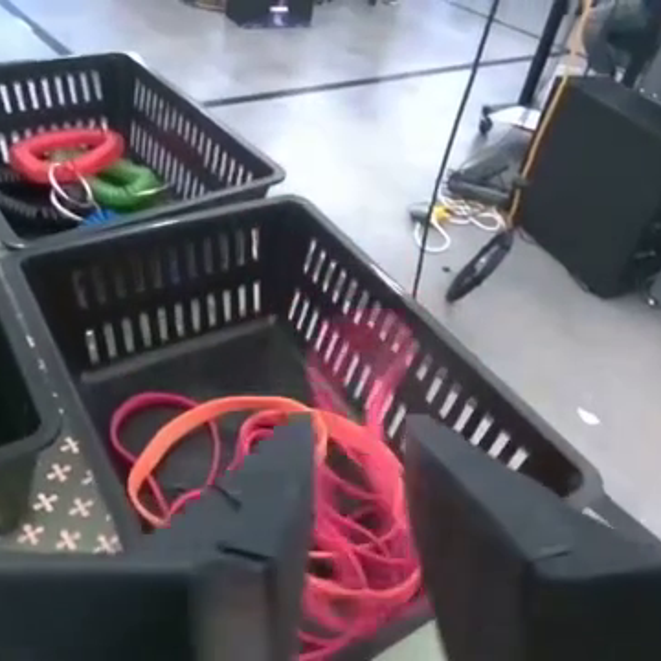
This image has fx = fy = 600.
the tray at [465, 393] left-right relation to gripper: right
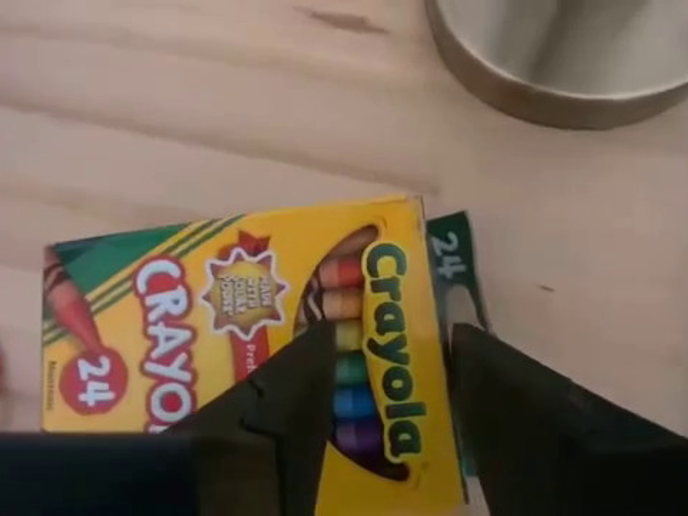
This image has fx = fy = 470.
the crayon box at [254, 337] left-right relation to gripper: left
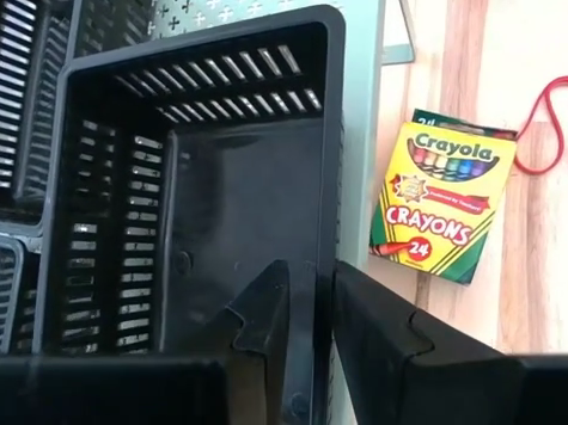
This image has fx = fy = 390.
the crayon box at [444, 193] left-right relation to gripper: right
